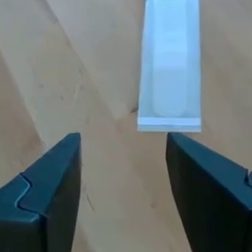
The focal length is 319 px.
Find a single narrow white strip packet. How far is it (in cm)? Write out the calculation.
Location: (170, 58)
Edge pixels: (140, 58), (201, 58)
Size in pixels = 201 - 140 = 61 px
Actual size ≈ 3.5 cm
Depth = focal length × actual size / size in pixels = 319 × 3.5 / 61 = 18.3 cm
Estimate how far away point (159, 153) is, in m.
0.17
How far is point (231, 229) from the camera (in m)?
0.07
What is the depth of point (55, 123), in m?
0.20
